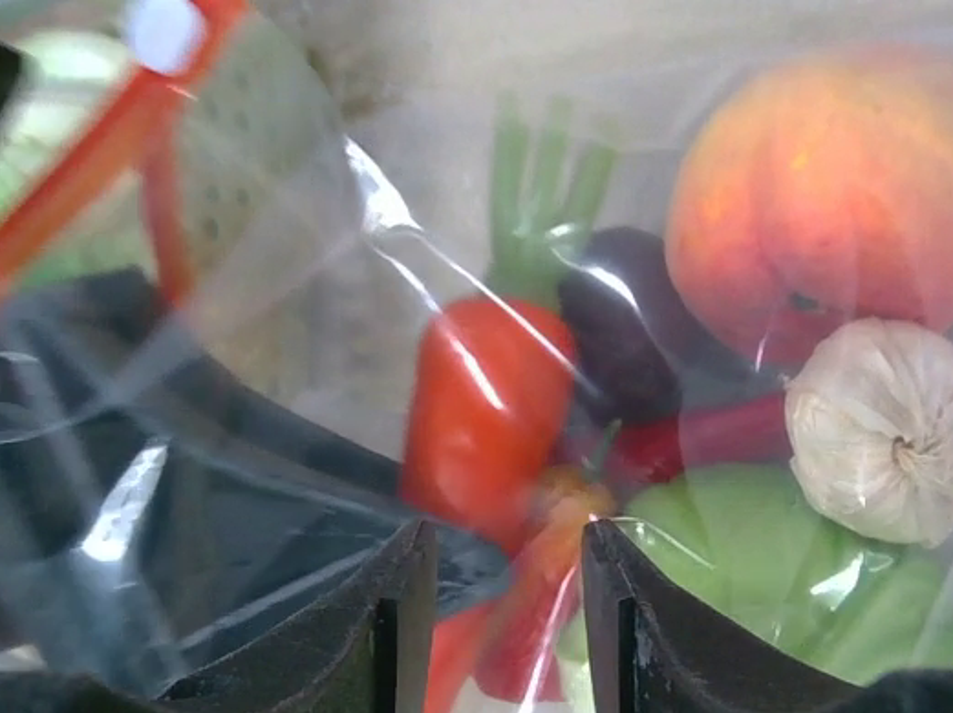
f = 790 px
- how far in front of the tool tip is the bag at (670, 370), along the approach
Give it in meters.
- 0.075 meters
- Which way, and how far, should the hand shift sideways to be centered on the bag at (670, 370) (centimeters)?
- 4.5 centimeters to the right
